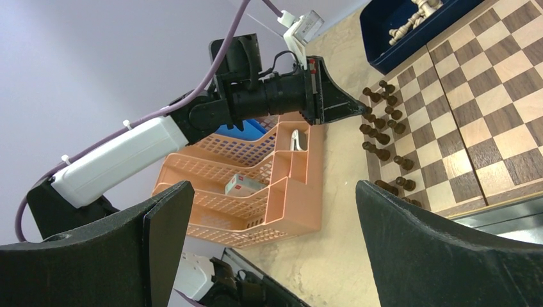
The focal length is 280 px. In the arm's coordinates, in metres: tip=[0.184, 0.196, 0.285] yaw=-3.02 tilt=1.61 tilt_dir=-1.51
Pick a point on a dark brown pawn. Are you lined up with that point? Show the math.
Dark brown pawn: pixel (404, 162)
Where the gripper would land if lowered straight down: (502, 278)
Error right in the image ≈ -0.037 m
Error up in the image ≈ 0.163 m
Image right, in the arm's axes = (cos(yaw), sin(yaw)) = (cos(-3.02), sin(-3.02)) = (-0.993, -0.121)
Image up, in the arm's axes = (-sin(yaw), cos(yaw)) = (0.121, -0.993)
Move = error right * image right + error up * image up = -0.037 * (-0.993, -0.121) + 0.163 * (0.121, -0.993) = (0.056, -0.157) m
Goal = tip + move = (0.184, 0.196) + (0.056, -0.157) = (0.240, 0.039) m
Distance to move = sqrt(0.056^2 + (-0.157)^2) = 0.167 m
Lined up (within 0.02 m)? 0.167 >= 0.02, so no
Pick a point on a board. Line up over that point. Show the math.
Board: pixel (487, 55)
Where the gripper would land if lowered straight down: (502, 278)
Error right in the image ≈ 0.112 m, after correcting for the viewing angle (in raw pixels, the point is left of the landing spot)
Error up in the image ≈ 0.237 m
Image right, in the arm's axes = (cos(yaw), sin(yaw)) = (cos(-3.02), sin(-3.02)) = (-0.993, -0.121)
Image up, in the arm's axes = (-sin(yaw), cos(yaw)) = (0.121, -0.993)
Move = error right * image right + error up * image up = 0.112 * (-0.993, -0.121) + 0.237 * (0.121, -0.993) = (-0.083, -0.249) m
Goal = tip + move = (0.184, 0.196) + (-0.083, -0.249) = (0.101, -0.053) m
Distance to move = sqrt((-0.083)^2 + (-0.249)^2) = 0.262 m
Lined up before moving (within 0.02 m)? 0.262 >= 0.02, so no
